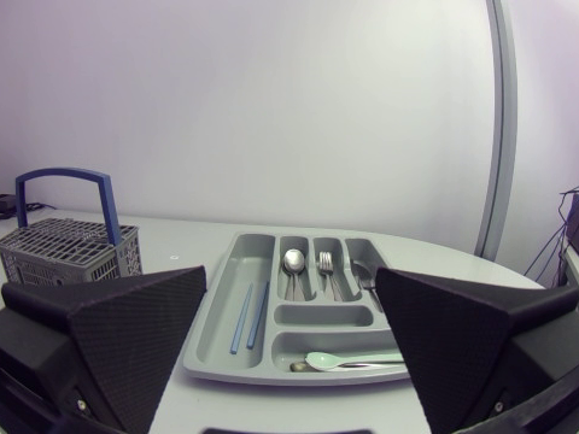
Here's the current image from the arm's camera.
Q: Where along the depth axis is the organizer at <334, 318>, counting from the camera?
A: 340 mm from the camera.
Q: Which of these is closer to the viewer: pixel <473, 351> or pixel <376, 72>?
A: Pixel <473, 351> is closer to the camera.
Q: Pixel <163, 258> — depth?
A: About 536 mm.
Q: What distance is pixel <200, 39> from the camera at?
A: Looks like 659 mm.
